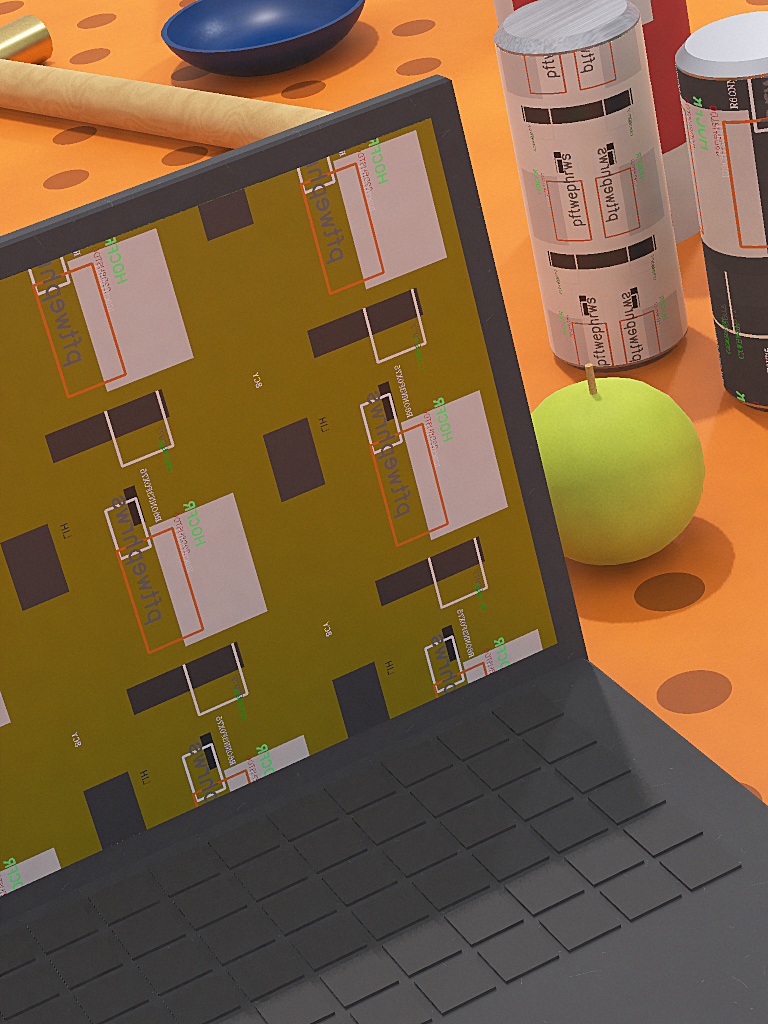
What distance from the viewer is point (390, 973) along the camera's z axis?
0.692 meters

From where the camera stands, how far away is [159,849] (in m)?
0.762

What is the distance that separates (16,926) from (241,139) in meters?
0.582

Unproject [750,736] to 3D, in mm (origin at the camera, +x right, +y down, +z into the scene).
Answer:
(108, 66, 774)

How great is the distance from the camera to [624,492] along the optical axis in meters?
0.836

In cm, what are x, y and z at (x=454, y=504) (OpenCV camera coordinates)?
(2.1, -0.2, 77.1)

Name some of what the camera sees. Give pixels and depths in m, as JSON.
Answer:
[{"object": "can", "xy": [593, 181], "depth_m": 0.948}]

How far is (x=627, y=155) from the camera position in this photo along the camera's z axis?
0.947 m

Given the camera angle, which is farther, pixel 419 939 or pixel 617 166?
pixel 617 166

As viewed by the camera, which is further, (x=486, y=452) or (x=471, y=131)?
(x=471, y=131)

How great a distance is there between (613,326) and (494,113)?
0.964 ft

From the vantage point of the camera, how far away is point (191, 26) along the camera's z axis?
1387mm

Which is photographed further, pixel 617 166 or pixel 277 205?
pixel 617 166

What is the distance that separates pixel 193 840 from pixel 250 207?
185 millimetres

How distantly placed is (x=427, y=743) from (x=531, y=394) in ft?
0.789

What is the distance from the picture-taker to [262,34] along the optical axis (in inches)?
54.92

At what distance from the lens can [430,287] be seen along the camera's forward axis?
74.7 centimetres

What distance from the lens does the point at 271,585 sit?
2.468 ft
